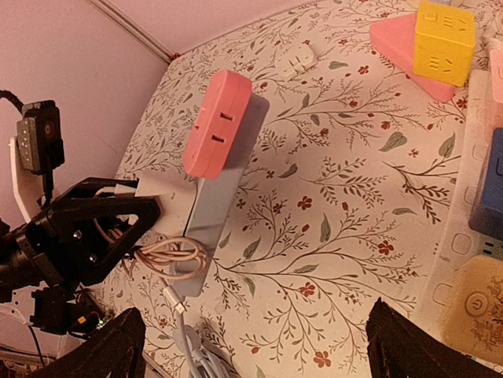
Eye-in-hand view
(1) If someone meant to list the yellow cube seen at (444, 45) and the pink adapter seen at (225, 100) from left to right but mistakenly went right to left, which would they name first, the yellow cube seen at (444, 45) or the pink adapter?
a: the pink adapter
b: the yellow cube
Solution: b
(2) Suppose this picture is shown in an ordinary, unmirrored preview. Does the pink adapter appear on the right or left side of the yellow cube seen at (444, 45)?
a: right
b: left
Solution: b
